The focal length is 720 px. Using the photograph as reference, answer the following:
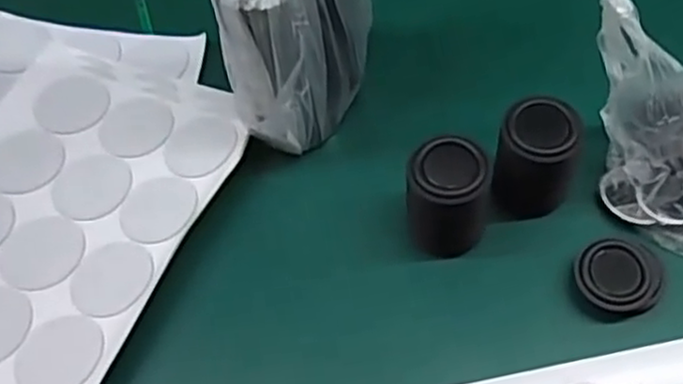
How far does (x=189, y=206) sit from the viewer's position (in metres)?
0.38

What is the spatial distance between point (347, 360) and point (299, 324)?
2.9 cm

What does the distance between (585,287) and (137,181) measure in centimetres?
23.6

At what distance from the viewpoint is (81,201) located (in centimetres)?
39.6

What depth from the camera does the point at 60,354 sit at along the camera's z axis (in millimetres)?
350

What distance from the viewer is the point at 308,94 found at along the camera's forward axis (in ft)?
1.19

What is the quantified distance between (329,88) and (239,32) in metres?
0.06

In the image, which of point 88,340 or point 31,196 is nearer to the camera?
point 88,340

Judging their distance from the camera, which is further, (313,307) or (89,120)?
(89,120)

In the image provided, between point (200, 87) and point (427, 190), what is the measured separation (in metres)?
0.17

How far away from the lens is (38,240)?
386 millimetres

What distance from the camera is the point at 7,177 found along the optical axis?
409 millimetres

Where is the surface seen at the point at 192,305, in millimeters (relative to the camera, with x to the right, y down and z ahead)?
(-69, 54, 354)

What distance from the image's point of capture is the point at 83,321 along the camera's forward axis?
0.36 m

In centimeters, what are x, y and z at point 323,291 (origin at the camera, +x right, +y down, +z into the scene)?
(-0.8, 5.0, 36.5)

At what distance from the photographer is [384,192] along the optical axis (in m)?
0.39

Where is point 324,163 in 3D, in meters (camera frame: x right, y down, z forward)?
(-0.009, -0.015, 0.401)

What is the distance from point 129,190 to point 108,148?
31mm

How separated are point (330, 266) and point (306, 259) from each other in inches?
0.50

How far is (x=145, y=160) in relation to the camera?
0.41 m

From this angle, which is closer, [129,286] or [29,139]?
[129,286]
